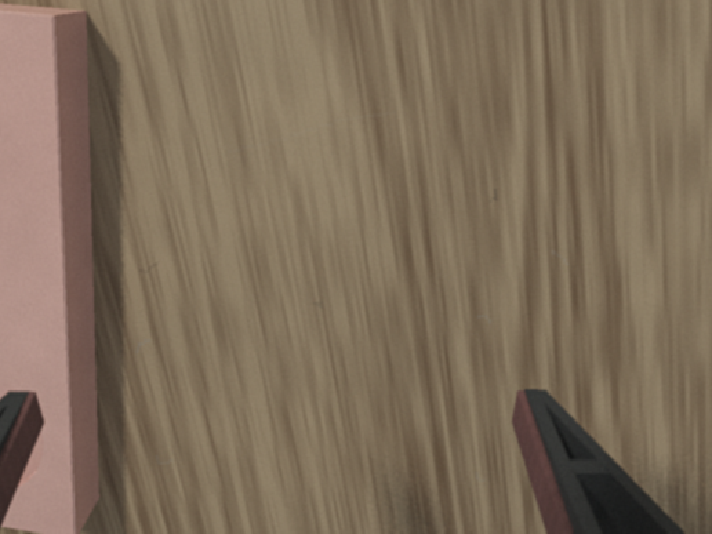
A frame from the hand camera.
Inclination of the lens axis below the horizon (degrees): 66°
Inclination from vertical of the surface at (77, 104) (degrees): 0°
